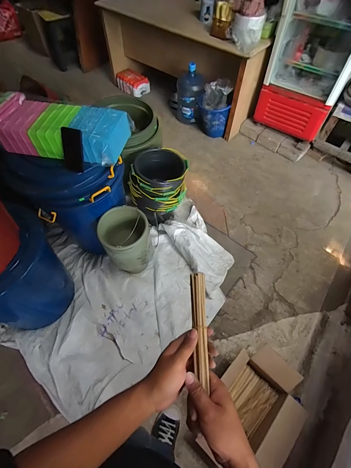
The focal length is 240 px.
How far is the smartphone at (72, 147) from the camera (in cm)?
93.1
